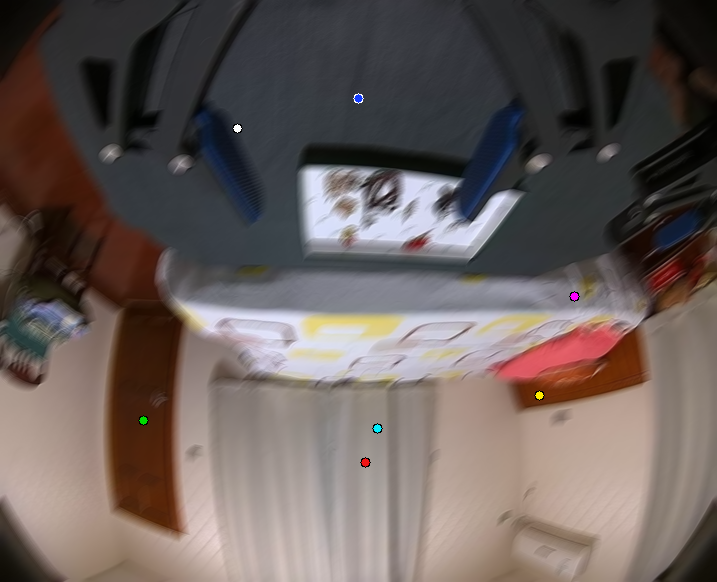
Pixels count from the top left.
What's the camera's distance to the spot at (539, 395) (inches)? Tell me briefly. I'd estimate 70.4 inches.
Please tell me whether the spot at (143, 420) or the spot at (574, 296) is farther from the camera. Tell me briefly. Farther: the spot at (143, 420)
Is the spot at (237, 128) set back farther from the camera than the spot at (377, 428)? no
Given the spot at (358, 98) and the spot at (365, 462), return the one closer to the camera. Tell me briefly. The spot at (358, 98) is nearer.
